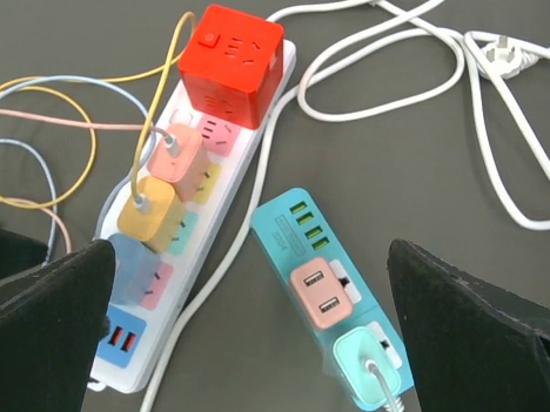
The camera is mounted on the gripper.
Jaw opening for the pink adapter located at (317, 294)? Tell me briefly. About 0.026 m, judging by the image.
Which of the teal plug located at (362, 362) and the red cube located at (233, 62) is the camera farther from? Answer in a sentence. The red cube is further.
Camera distance of the pink adapter located at (317, 294)? Tell me briefly. Somewhere near 0.279 m.
What is the maximum extent of the pink adapter located at (317, 294)? Answer in a sentence. It's about 0.040 m long.
Length of the straight line joining the pink adapter located at (317, 294) and the teal plug located at (362, 362)? Tell me briefly. Somewhere around 0.047 m.
If I'm looking through this camera, how far away is the teal strip located at (293, 227)? Answer in a sentence. It's 0.340 m away.
